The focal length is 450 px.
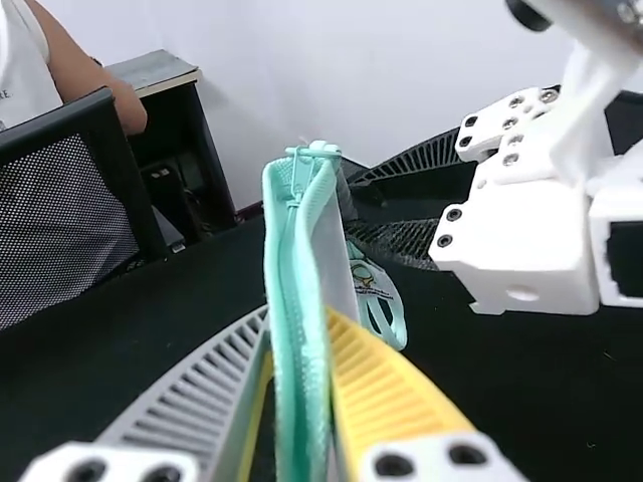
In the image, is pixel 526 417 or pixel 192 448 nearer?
pixel 192 448

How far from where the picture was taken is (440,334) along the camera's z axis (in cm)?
40.3

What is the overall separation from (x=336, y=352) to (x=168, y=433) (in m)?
0.05

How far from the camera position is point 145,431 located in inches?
3.62

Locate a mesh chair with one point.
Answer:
[60, 222]

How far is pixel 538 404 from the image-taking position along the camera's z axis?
31.9cm

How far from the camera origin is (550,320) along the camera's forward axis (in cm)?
37.7

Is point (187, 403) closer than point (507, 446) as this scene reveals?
Yes

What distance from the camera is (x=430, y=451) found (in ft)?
0.27

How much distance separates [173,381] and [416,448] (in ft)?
0.19

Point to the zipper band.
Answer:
[299,261]

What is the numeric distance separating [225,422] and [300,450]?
28mm

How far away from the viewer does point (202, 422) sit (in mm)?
94

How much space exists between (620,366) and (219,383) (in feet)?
1.07

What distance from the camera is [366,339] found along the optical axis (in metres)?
0.12

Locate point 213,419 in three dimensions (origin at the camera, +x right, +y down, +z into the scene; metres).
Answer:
(-0.022, 0.035, 0.094)

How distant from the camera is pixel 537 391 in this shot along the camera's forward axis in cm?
32.8

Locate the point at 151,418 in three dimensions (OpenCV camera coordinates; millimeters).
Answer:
(-35, 35, 95)
